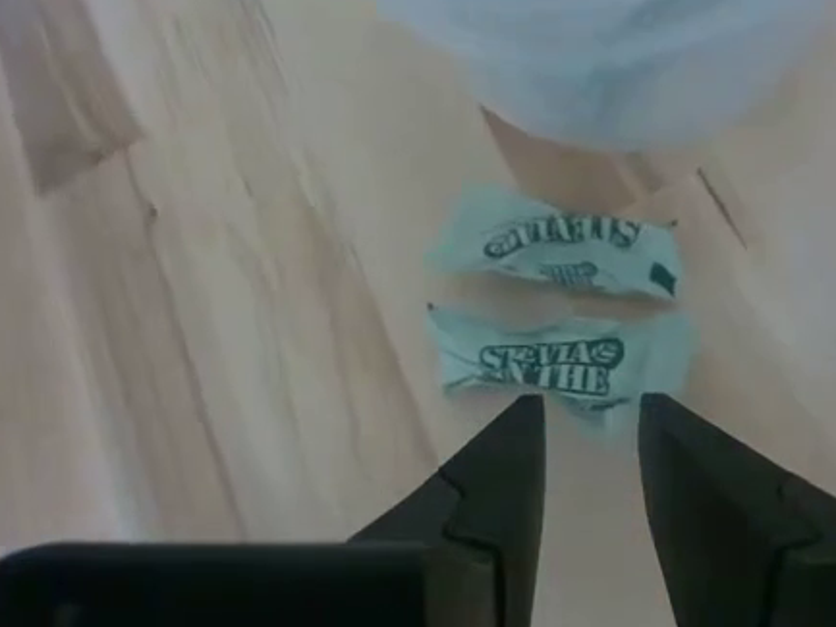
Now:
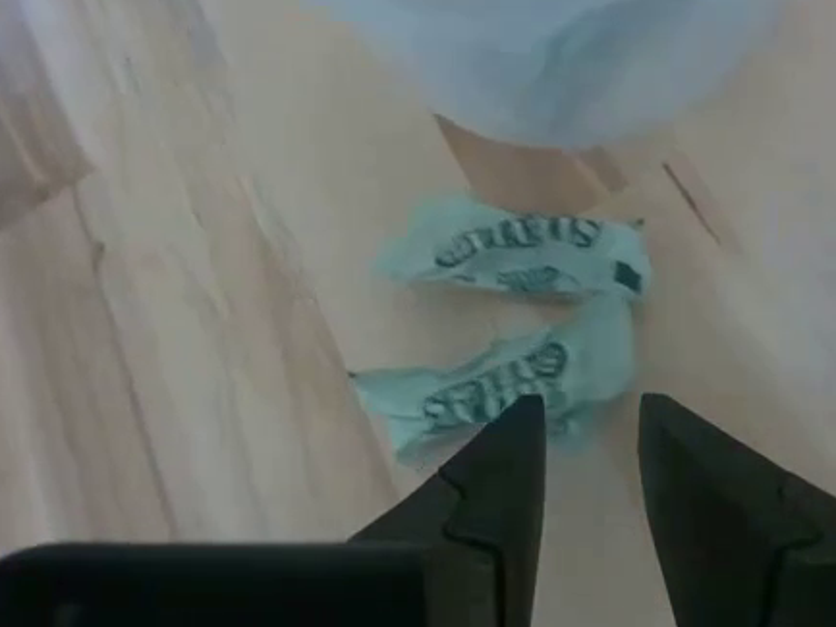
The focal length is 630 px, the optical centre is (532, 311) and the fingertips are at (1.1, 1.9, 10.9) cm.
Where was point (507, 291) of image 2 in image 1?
[549, 281]
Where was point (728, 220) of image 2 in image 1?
[756, 227]
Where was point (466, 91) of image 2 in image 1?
[512, 96]
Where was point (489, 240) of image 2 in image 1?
[535, 234]
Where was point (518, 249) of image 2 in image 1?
[561, 245]
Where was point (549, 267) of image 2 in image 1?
[589, 263]
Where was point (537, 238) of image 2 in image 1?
[580, 235]
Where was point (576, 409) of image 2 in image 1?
[619, 401]
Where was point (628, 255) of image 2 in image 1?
[664, 257]
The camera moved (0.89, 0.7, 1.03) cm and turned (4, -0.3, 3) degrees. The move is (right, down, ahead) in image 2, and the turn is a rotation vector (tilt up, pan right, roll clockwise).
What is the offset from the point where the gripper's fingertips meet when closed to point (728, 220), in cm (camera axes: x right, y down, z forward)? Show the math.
Same point in image 1: (756, 227)
Lens distortion: small
Corrected for the turn = (756, 227) rotated by (-4, 0.3, -3) degrees = (754, 260)
Shift in y = 260 - 220 = 40 px
Pixels from centre = 260 - 311 = -51 px
Depth = (focal length * move down - pixels from centre * move ahead) / shift = (630 * 0.7 - (-51) * 1.03) / 40 = (441 - (-52.53)) / 40 = 493.53 / 40 = 12.3 cm
Right of the camera = (x - centre x) * depth / focal length = (728 - 532) * 12.3 / 630 = 3.8 cm
Down from the camera = (y - centre y) * depth / focal length = (220 - 311) * 12.3 / 630 = -1.8 cm
Offset = (right, down, depth) - fingertips = (3.8, -1.8, 12.3) - (1.1, 1.9, 10.9) = (2.7, -3.7, 1.4) cm
Between the fingers? no
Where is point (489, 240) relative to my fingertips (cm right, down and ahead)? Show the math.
Same point in image 1: (535, 234)
Lens distortion: small
Corrected for the turn = (535, 234) rotated by (-4, 0.3, -3) degrees = (535, 278)
Shift in x = 535 - 489 = 46 px
Pixels from centre = 535 - 532 = 3 px
Depth = (focal length * move right - pixels from centre * move ahead) / shift = (630 * 0.89 - 3 * 1.03) / 46 = (560.7 - 3.09) / 46 = 557.61 / 46 = 12.1 cm
Right of the camera = (x - centre x) * depth / focal length = (489 - 532) * 12.1 / 630 = -0.8 cm
Down from the camera = (y - centre y) * depth / focal length = (240 - 311) * 12.1 / 630 = -1.4 cm
Offset = (right, down, depth) - fingertips = (-0.8, -1.4, 12.1) - (1.1, 1.9, 10.9) = (-1.9, -3.3, 1.2) cm
Between the fingers? no
